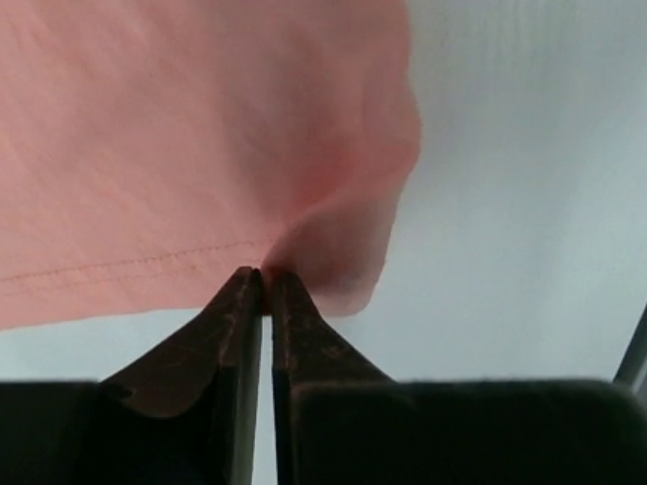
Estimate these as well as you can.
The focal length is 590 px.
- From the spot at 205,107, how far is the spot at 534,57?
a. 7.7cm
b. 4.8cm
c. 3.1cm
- a
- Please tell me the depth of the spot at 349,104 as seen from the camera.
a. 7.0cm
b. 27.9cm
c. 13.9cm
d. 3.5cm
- c
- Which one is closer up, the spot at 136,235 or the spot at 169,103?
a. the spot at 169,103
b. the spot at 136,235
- a
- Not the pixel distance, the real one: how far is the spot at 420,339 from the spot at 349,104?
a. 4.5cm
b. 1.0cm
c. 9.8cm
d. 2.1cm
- c
